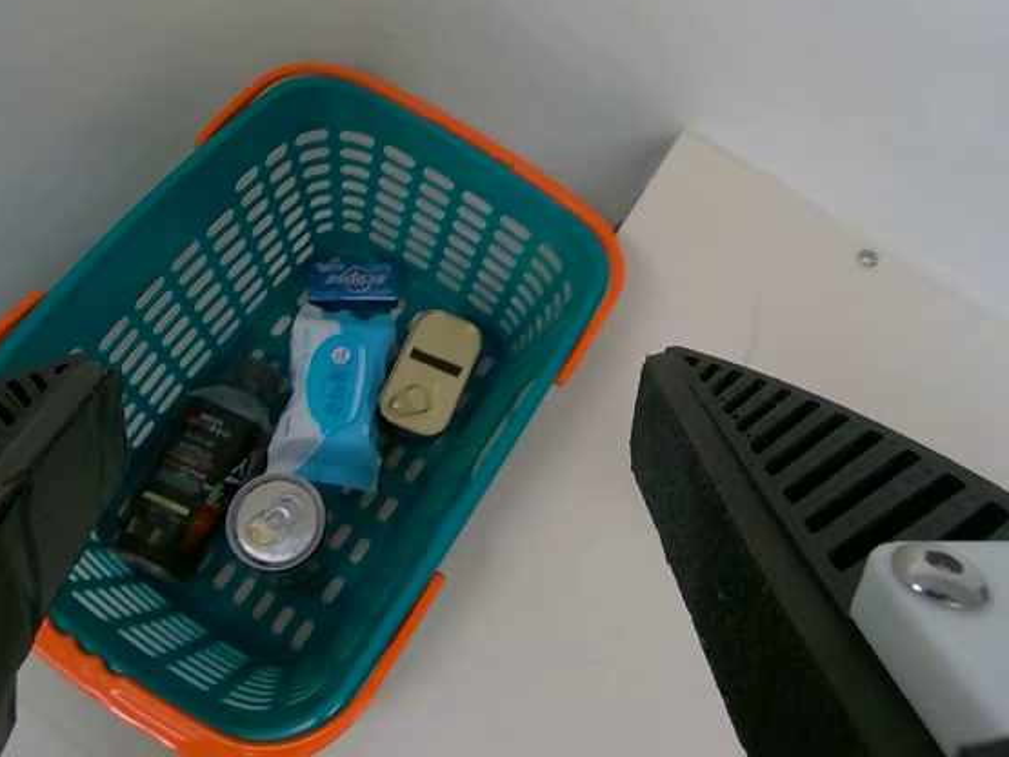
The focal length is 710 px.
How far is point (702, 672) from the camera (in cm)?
40.6
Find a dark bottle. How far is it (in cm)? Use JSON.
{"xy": [182, 481], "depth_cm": 48.1}
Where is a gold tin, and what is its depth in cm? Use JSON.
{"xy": [431, 370], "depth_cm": 55.5}
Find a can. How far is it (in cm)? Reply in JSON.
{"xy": [275, 523], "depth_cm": 39.5}
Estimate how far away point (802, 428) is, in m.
0.089
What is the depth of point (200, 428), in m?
0.498
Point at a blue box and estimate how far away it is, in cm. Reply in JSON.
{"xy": [351, 282], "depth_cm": 60.7}
